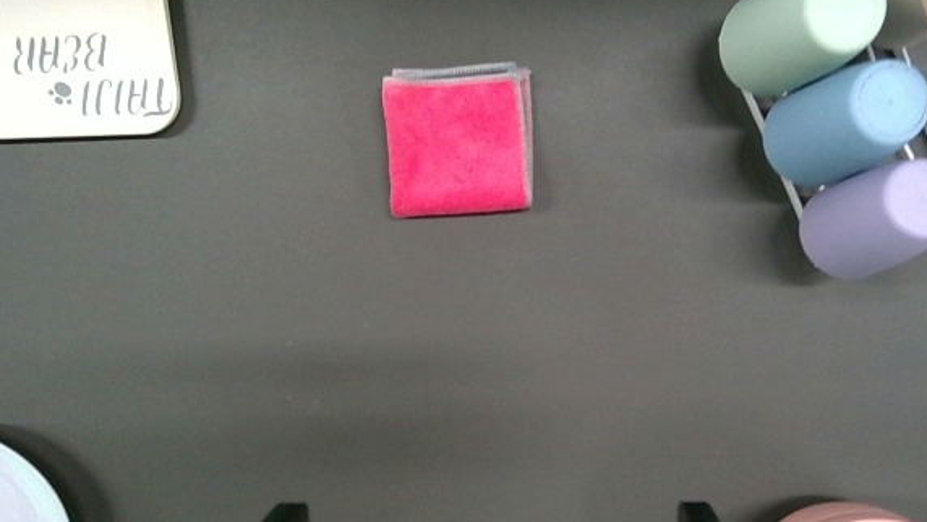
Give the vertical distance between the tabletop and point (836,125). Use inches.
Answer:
It's 5.6 in up.
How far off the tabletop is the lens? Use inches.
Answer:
The camera is at 22.0 in.
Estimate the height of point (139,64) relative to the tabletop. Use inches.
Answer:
Its height is 0.0 in.
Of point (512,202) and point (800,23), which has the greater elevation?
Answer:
Point (800,23) is higher.
